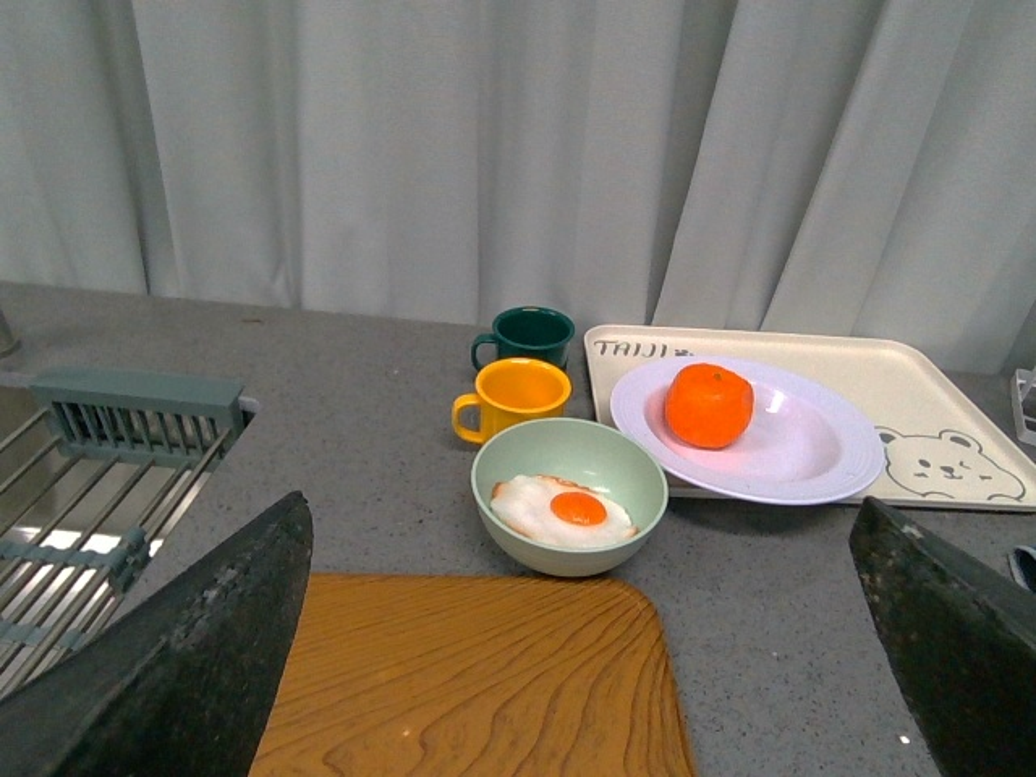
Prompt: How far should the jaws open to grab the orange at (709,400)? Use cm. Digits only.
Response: 7.1

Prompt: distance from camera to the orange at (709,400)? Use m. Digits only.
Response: 0.536

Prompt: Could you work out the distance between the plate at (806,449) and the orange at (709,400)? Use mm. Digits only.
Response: 114

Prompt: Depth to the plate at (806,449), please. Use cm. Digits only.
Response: 57.3

